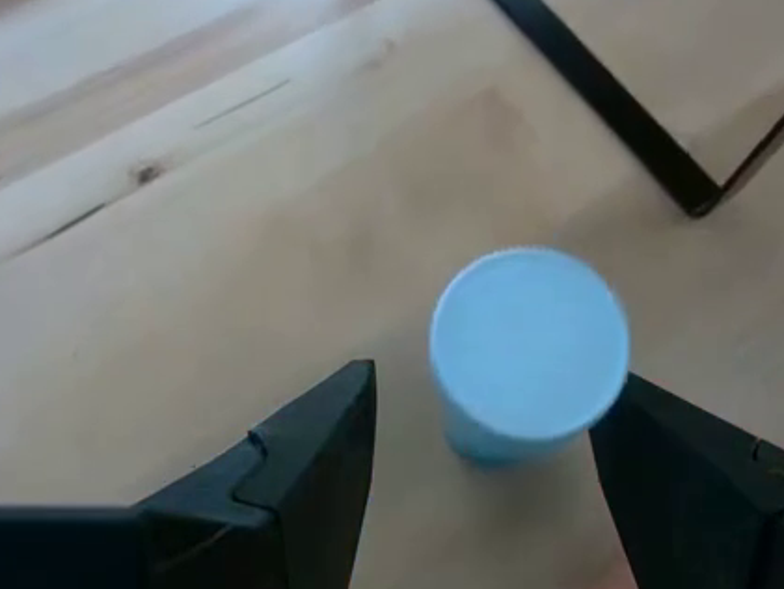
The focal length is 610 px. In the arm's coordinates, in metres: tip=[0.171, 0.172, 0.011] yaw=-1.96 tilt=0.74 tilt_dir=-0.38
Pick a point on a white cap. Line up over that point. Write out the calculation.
White cap: pixel (527, 349)
Where the gripper would land: (493, 392)
Error right in the picture ~ 0.003 m
Error up in the picture ~ -0.002 m
Picture right, in the arm's axes = (cos(yaw), sin(yaw)) = (cos(-1.96), sin(-1.96)) = (-0.379, -0.925)
Picture up, in the arm's axes = (-sin(yaw), cos(yaw)) = (0.925, -0.379)
Move = error right * picture right + error up * picture up = 0.003 * (-0.379, -0.925) + (-0.002) * (0.925, -0.379) = (-0.003, -0.002) m
Goal = tip + move = (0.171, 0.172) + (-0.003, -0.002) = (0.168, 0.170) m
Distance to move = sqrt((-0.003)**2 + (-0.002)**2) = 0.004 m
Already lined up (within 0.02 m)? 0.004 < 0.02, so yes
